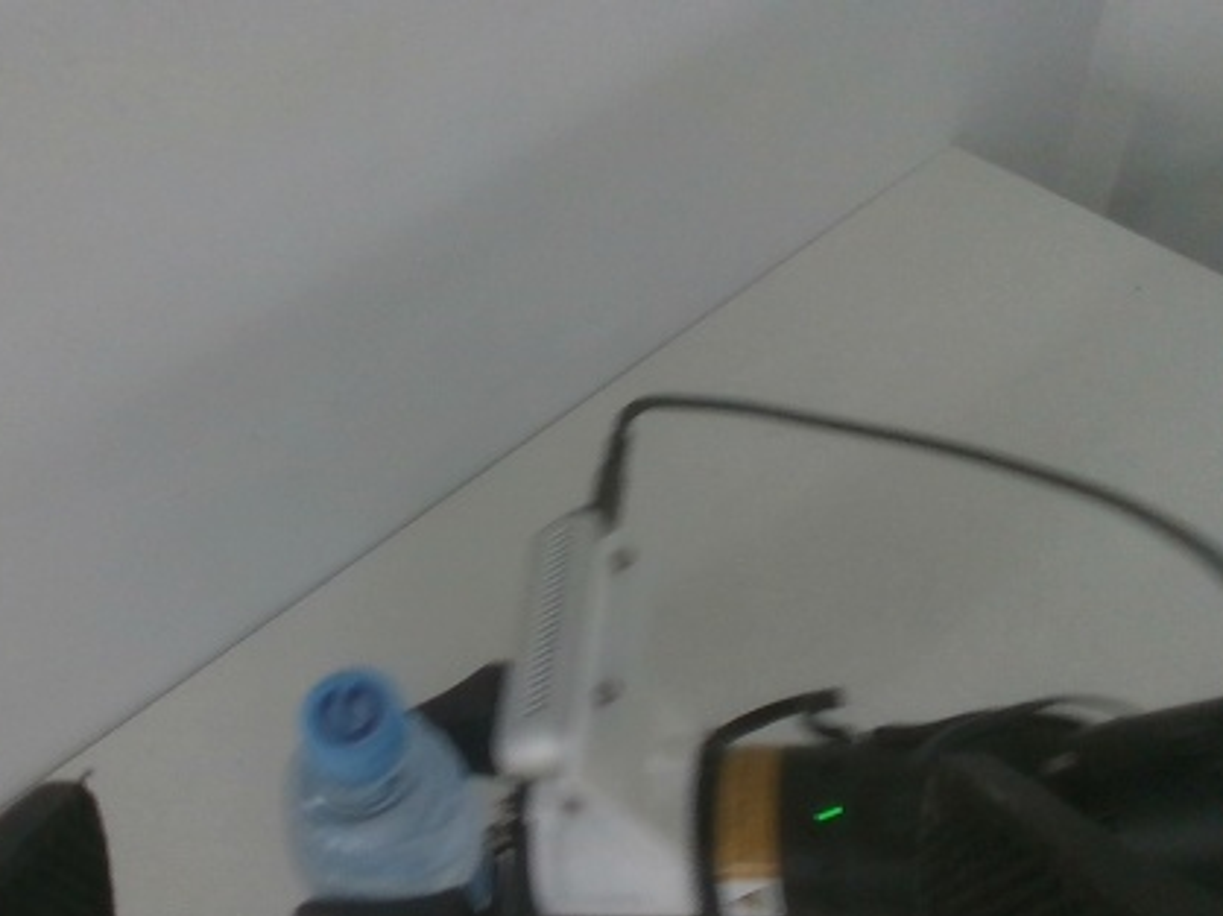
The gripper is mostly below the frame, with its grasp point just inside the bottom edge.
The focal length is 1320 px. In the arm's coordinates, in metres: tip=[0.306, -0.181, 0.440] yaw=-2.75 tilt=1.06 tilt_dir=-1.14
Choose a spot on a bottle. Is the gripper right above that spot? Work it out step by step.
Bottle: at (384, 803)
Where the gripper would land: below the image
Offset right in the image ≈ -0.054 m
Offset up in the image ≈ 0.147 m
Image right, in the arm's axes = (cos(yaw), sin(yaw)) = (cos(-2.75), sin(-2.75)) = (-0.924, -0.382)
Image up, in the arm's axes = (-sin(yaw), cos(yaw)) = (0.382, -0.924)
Move = offset right × image right + offset up × image up = -0.054 × (-0.924, -0.382) + 0.147 × (0.382, -0.924) = (0.106, -0.115) m
Goal = tip + move = (0.306, -0.181) + (0.106, -0.115) = (0.412, -0.296) m
Distance to move = √(0.106² + (-0.115)²) = 0.156 m
Lined up (within 0.02 m)? 0.156 ≥ 0.02, so no
